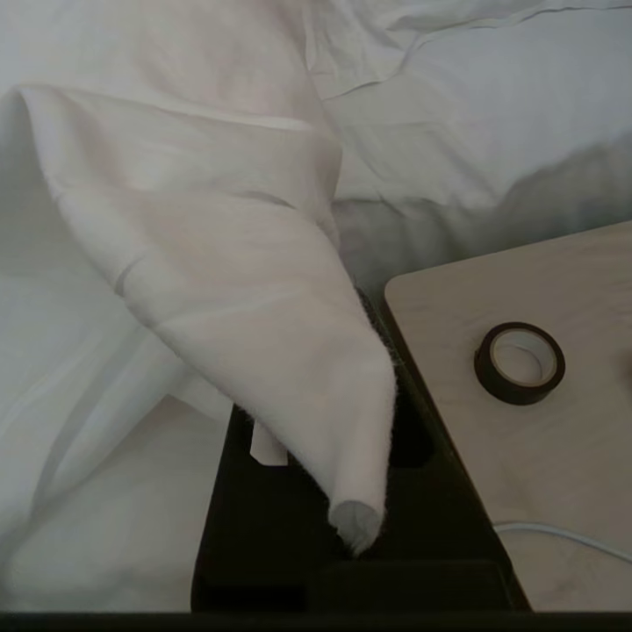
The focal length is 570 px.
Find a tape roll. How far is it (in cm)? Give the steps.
Location: (520, 384)
Edge pixels: (483, 342), (556, 385)
Size in pixels = √((556 − 483)² + (385 − 342)²) = 85 px
True size ≈ 5.4 cm
Distance = focal length × true size / size in pixels = 570 × 5.4 / 85 = 36.2 cm
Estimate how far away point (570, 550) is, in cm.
33.6
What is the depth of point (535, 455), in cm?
36.7
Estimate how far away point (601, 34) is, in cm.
49.4
